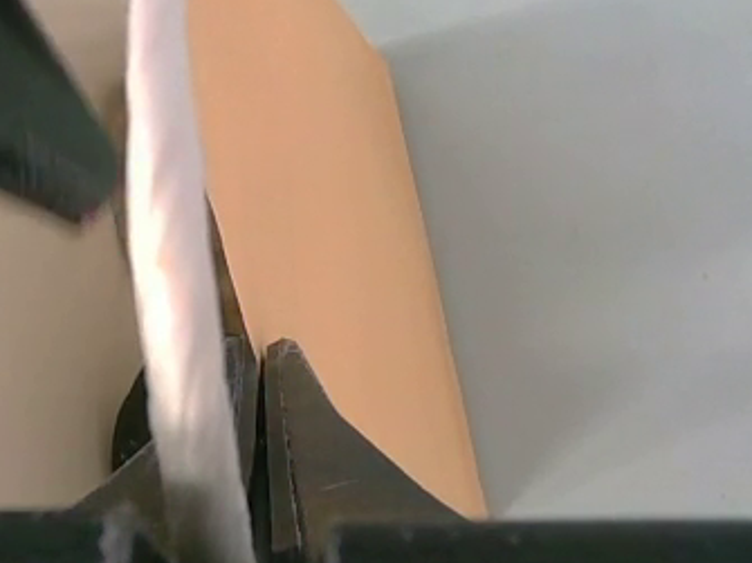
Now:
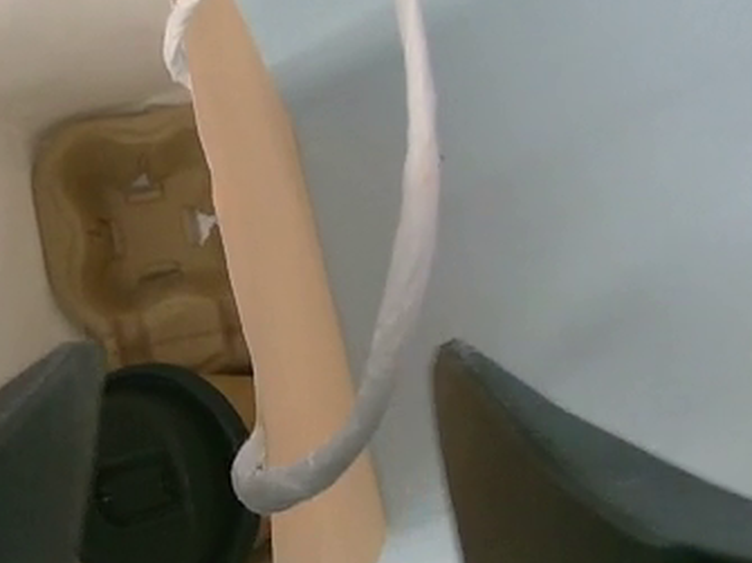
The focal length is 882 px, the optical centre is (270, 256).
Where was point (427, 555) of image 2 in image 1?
out of view
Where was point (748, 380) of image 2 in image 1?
out of view
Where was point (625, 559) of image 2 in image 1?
on the gripper
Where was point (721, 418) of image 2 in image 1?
out of view
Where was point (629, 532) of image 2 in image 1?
on the gripper
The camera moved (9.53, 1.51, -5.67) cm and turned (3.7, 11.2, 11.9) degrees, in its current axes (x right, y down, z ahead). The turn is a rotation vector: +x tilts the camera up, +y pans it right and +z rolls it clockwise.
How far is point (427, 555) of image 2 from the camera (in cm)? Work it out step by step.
Same point in image 1: out of view, so can't triangulate
Depth ≈ 41.0 cm
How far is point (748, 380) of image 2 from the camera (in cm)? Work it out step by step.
Same point in image 1: out of view, so can't triangulate
Depth ≈ 39.7 cm
